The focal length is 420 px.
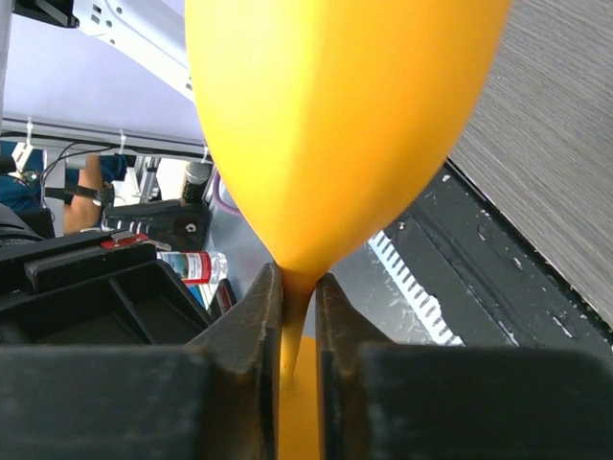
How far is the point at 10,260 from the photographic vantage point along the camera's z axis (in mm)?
158

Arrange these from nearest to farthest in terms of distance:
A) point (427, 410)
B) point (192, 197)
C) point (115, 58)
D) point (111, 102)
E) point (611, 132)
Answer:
point (427, 410)
point (611, 132)
point (115, 58)
point (111, 102)
point (192, 197)

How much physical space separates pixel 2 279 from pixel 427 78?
0.166 m

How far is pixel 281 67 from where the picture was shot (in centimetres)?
8.2

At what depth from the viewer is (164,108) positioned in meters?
0.723

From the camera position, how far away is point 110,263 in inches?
6.89

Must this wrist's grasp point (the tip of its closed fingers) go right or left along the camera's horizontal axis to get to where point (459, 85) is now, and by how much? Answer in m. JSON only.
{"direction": "right", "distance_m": 0.036}

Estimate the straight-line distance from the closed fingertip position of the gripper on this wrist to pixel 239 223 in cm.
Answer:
63.6

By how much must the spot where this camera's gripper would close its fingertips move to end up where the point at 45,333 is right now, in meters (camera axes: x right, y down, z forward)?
(-0.095, 0.021, 0.004)

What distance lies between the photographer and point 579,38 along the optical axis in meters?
0.309

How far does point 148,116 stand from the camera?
71.8 cm

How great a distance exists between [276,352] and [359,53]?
0.071 m

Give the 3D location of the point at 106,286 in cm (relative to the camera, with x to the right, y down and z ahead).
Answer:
(-8.2, 2.3, 17.0)

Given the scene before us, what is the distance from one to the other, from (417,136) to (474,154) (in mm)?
318

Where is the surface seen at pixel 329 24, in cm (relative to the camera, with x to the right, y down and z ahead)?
(0.4, -3.8, 7.7)

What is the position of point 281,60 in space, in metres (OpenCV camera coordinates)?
(-0.005, -0.033, 0.082)

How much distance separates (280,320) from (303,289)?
0.019 meters

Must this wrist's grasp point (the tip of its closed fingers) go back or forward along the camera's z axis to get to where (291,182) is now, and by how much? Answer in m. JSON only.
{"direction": "back", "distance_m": 0.053}

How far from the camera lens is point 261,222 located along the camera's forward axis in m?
0.110

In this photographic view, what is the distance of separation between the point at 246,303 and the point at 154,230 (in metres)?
0.791

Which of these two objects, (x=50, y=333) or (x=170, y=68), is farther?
(x=170, y=68)

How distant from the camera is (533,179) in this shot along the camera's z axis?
0.336 meters

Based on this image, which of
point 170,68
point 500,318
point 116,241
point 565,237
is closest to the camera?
point 116,241

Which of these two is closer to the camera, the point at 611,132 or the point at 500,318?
the point at 611,132

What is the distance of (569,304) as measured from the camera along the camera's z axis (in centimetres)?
31.2

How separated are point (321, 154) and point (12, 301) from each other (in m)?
0.132
